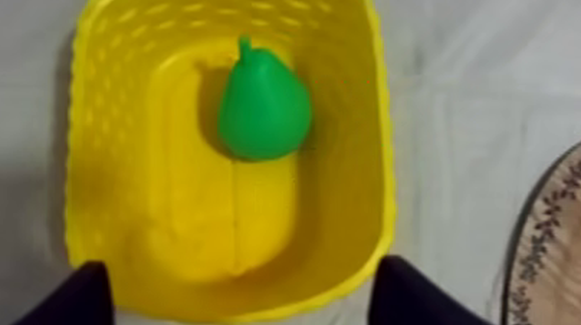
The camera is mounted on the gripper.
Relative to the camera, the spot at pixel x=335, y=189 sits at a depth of 0.398m.
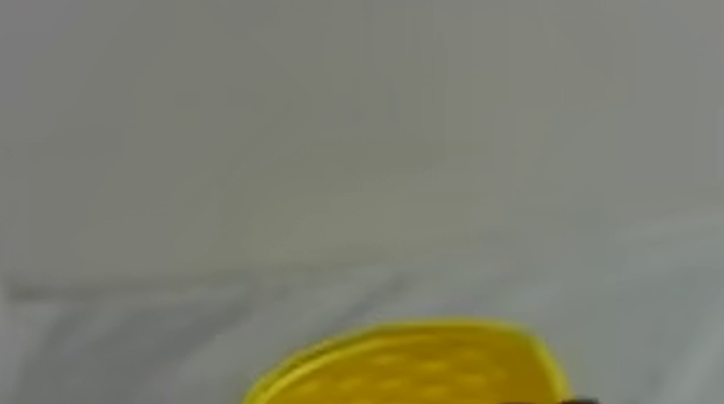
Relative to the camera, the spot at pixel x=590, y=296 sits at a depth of 0.693m.
